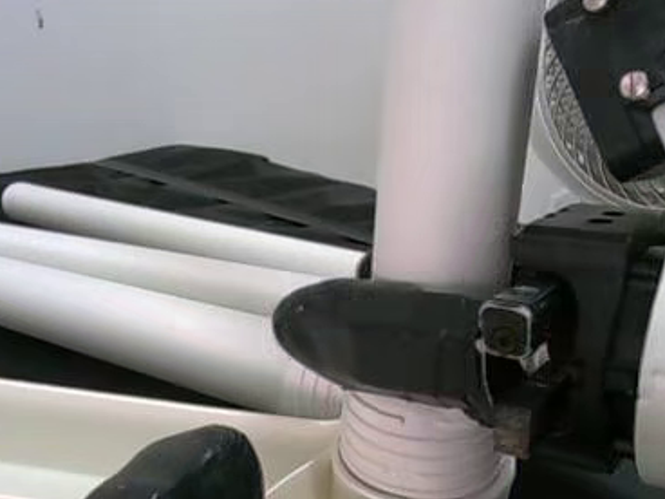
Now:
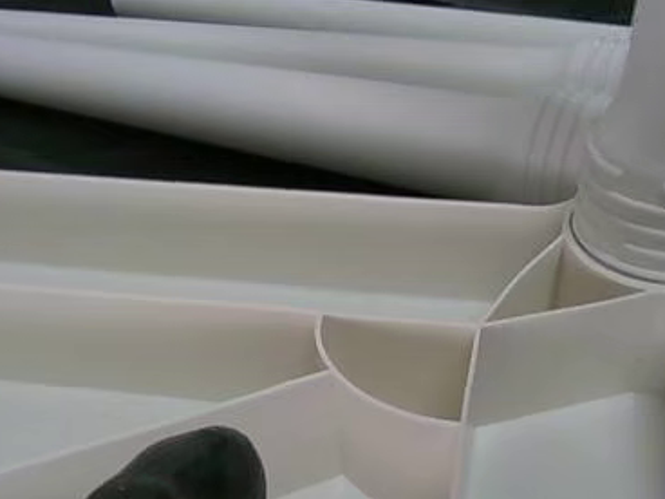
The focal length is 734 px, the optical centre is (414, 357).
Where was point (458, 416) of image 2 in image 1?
out of view
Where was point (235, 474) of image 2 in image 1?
on the gripper
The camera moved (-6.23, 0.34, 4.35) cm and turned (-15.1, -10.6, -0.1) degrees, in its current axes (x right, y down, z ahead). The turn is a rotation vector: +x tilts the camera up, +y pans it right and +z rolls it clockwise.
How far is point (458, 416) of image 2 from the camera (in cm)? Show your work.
Same point in image 1: out of view, so can't triangulate
Estimated depth ≈ 17.4 cm
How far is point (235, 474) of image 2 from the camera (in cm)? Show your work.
Same point in image 1: it moves with the camera, so can't triangulate
Estimated depth ≈ 9.3 cm
